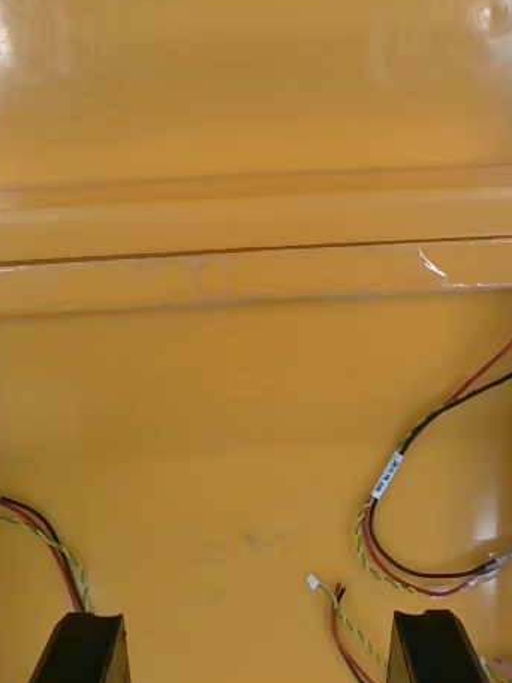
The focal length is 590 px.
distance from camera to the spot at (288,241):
18 centimeters
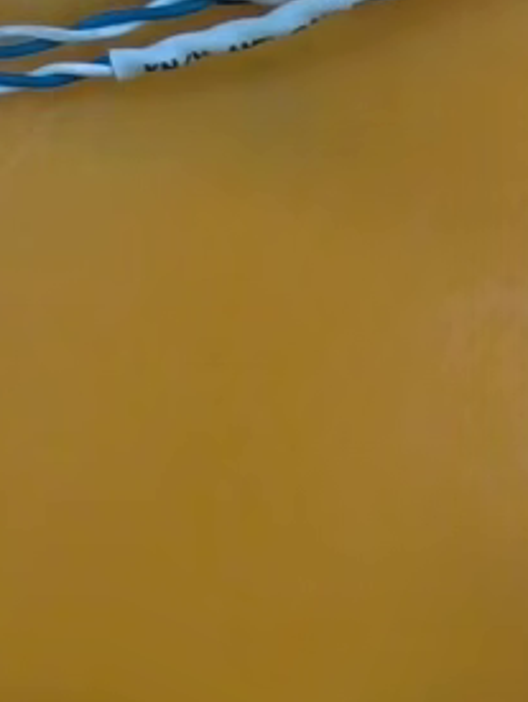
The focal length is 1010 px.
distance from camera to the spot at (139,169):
10 centimeters
